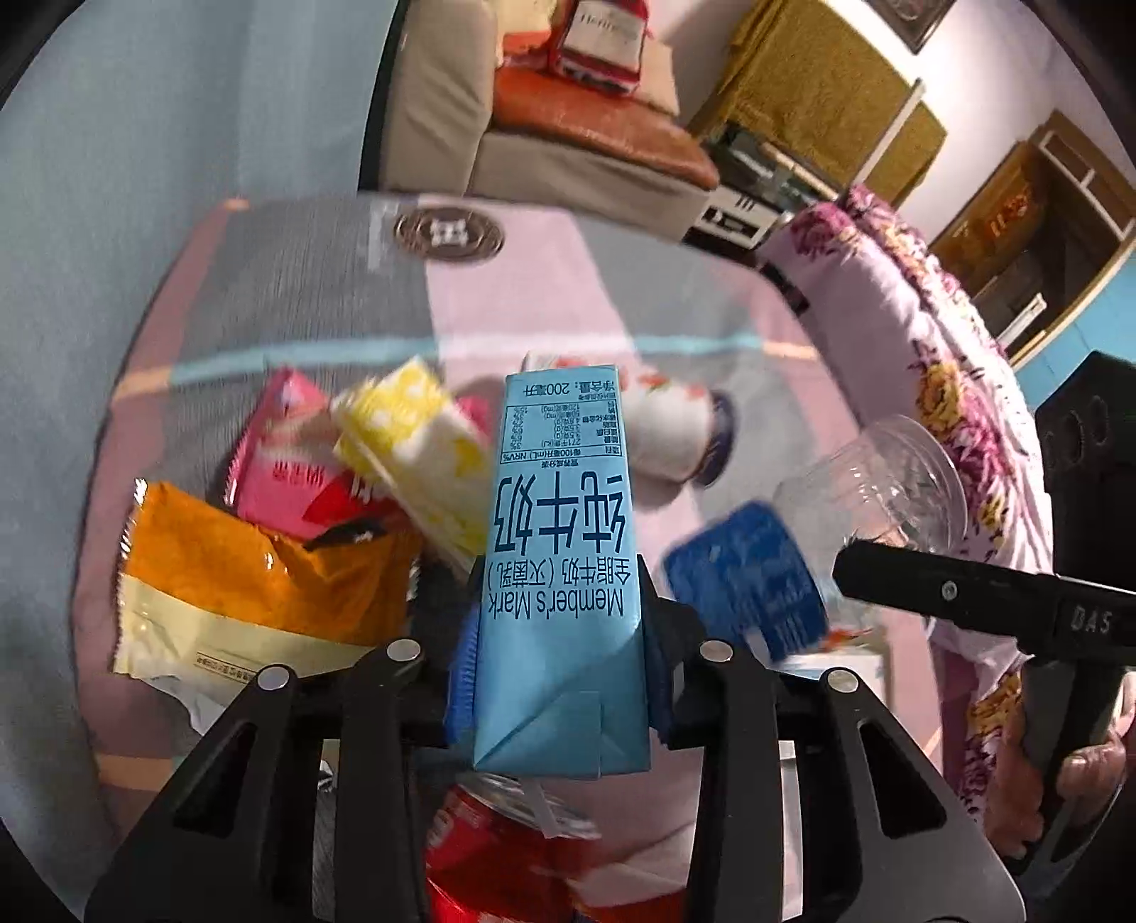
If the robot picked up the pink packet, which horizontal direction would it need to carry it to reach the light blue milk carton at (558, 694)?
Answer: Right
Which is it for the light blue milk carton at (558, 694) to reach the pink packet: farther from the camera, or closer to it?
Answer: Farther
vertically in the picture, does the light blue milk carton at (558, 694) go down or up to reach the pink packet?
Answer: Up
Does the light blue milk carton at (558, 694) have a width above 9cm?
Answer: No
